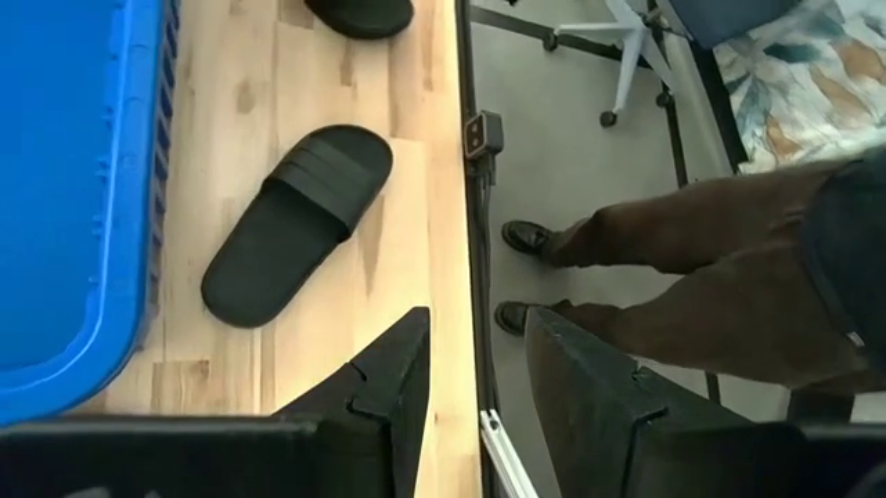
### Edge to edge, how wide is the black slide at (321, 187) (mm)?
87

### Length of the black slide at (321, 187) (mm)?
231

